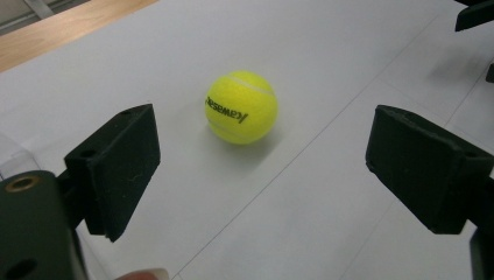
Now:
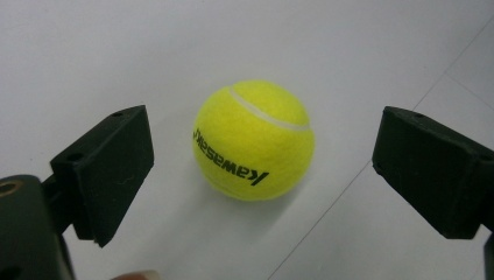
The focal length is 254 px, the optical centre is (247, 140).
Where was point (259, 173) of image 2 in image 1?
[242, 114]
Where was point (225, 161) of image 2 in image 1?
[223, 108]
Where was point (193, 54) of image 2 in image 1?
[204, 69]
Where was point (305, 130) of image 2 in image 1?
[270, 94]
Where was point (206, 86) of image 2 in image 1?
hidden
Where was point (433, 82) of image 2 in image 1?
[368, 83]
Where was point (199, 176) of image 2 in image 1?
[208, 138]
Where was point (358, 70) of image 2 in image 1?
[314, 76]
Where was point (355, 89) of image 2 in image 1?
[313, 87]
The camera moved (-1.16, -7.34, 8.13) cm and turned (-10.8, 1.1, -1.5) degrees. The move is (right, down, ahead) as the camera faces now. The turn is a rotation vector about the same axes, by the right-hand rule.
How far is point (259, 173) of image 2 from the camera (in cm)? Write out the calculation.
In image 1: (242, 114)
Lens distortion: small
Without the rotation = (242, 114) rotated by (10.8, -1.1, 1.5) degrees = (238, 64)
Shift in y = 64 - 173 = -109 px
Pixels from centre = 64 - 140 = -76 px
Depth = (focal length * move down - pixels from centre * move ahead) / shift = (254 * (-7.34) - (-76) * 8.13) / (-109) = (-1864.36 - (-617.88)) / (-109) = -1246.48 / (-109) = 11.4 cm
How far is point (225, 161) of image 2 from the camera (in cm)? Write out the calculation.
In image 1: (223, 108)
Lens distortion: small
Without the rotation = (223, 108) rotated by (10.8, -1.1, 1.5) degrees = (218, 57)
Shift in y = 57 - 161 = -104 px
Pixels from centre = 57 - 140 = -83 px
Depth = (focal length * move down - pixels from centre * move ahead) / shift = (254 * (-7.34) - (-83) * 8.13) / (-104) = (-1864.36 - (-674.79)) / (-104) = -1189.57 / (-104) = 11.4 cm
